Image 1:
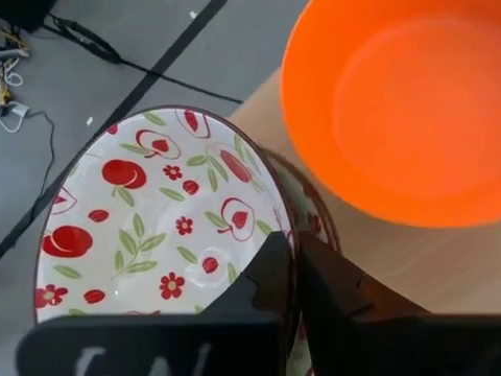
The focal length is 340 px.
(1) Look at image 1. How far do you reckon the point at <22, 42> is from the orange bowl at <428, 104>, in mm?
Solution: 2498
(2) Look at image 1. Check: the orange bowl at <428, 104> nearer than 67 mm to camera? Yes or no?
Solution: no
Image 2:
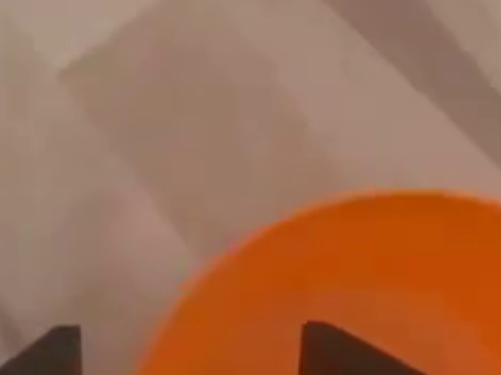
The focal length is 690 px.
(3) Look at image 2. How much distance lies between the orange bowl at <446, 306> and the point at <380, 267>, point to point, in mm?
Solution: 20
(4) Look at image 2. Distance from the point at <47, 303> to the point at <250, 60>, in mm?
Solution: 84
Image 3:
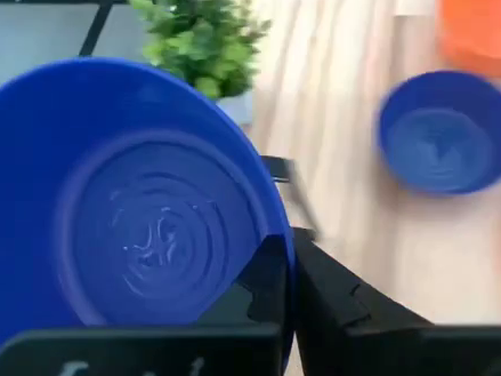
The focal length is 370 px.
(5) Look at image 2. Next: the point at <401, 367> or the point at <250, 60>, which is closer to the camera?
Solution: point at <401, 367>
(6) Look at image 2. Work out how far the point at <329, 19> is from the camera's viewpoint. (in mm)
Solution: 201
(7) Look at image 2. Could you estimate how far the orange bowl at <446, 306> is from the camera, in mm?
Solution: 187
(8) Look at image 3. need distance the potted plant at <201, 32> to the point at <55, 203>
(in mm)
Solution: 191
